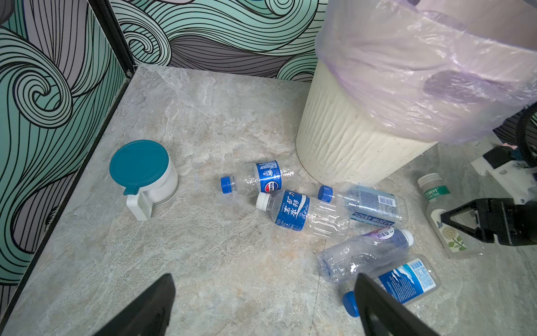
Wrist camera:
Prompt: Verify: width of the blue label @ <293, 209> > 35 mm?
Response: yes

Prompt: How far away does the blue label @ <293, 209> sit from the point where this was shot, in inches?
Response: 12.5 in

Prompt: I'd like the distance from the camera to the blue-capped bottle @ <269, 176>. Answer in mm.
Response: 351 mm

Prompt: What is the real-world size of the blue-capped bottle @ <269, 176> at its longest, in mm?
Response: 149 mm

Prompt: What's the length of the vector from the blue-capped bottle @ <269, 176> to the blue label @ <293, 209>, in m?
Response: 0.072 m

